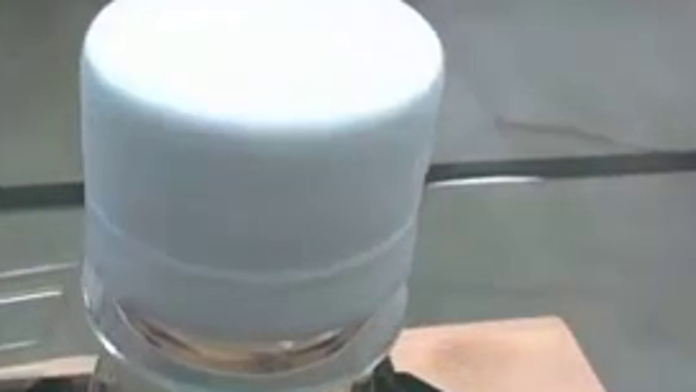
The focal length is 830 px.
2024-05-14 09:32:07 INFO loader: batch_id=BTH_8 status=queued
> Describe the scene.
A clear container with a smooth, rounded white cap fills much of the view. Behind it is a grey surface crossed by a dark line, with some pale streaks of light. A flat, light tan piece with a corner showing sits at the lower right.
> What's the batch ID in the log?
The batch ID is BTH_8.
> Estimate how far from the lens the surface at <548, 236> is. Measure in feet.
6.2 feet.
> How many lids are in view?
Just one.
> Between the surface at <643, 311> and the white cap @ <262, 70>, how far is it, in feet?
5.9 feet.
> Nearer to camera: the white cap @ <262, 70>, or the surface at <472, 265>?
The white cap @ <262, 70>.
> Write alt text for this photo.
Close-up of a white-capped clear container against a grey background.
